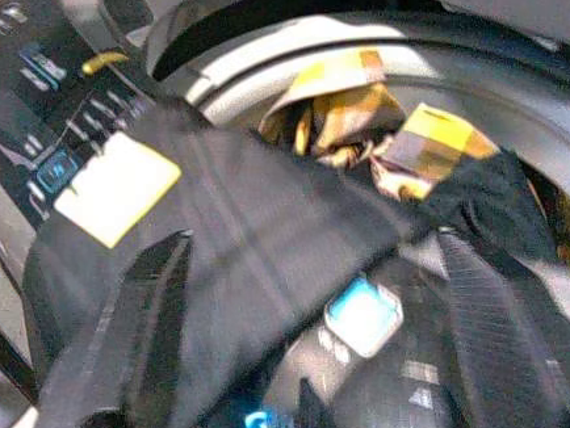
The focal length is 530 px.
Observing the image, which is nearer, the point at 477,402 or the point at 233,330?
the point at 477,402

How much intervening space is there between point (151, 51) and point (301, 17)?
180 millimetres

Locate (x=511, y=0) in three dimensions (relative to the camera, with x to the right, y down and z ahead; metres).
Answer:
(0.164, -0.155, 0.379)

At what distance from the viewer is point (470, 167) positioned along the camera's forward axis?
43.1 cm

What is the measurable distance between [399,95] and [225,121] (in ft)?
0.550

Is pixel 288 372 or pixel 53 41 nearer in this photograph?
pixel 288 372

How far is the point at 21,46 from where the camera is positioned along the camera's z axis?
0.310m

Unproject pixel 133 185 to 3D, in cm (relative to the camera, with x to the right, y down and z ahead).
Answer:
(-6.4, -1.2, 21.9)

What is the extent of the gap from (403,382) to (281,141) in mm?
374

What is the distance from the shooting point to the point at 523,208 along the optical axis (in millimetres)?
417

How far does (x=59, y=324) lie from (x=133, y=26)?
0.247 meters

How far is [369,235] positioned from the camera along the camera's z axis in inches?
6.89

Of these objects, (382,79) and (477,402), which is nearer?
(477,402)

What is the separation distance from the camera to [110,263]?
199 mm

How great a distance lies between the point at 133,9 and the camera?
37.5 centimetres

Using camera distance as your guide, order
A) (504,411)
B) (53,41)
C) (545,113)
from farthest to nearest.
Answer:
(545,113) → (53,41) → (504,411)

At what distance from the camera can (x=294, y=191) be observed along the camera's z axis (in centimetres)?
19.2

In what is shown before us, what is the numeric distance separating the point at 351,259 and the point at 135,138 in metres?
0.123

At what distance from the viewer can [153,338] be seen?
0.080 m

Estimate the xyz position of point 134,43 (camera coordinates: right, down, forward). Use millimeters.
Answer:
(-106, -120, 360)

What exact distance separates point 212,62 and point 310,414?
38.2 centimetres

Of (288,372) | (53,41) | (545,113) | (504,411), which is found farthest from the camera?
(545,113)

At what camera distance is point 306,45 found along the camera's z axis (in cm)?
48.7
